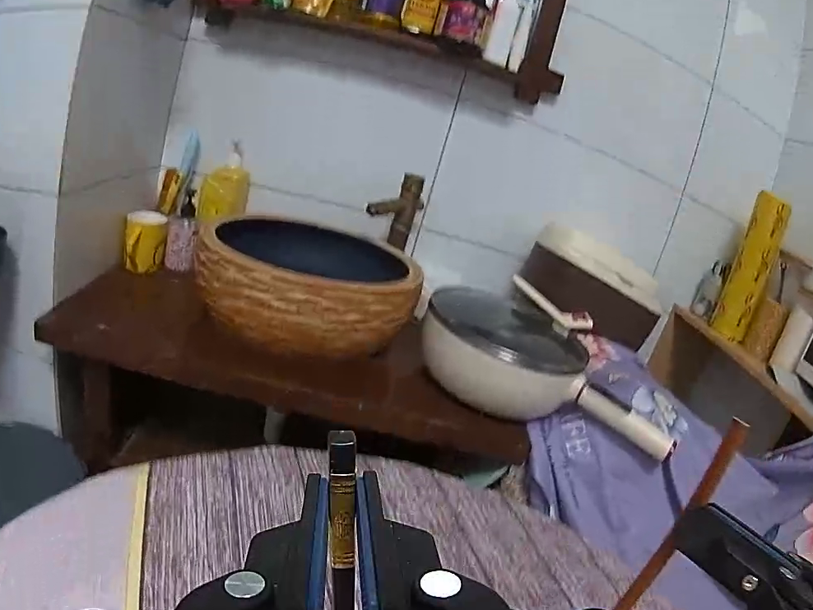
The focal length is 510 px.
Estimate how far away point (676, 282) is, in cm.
106.7
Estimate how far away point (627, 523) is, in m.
0.659
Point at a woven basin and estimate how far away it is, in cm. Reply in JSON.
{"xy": [287, 284], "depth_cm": 67.1}
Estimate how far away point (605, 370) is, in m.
0.778
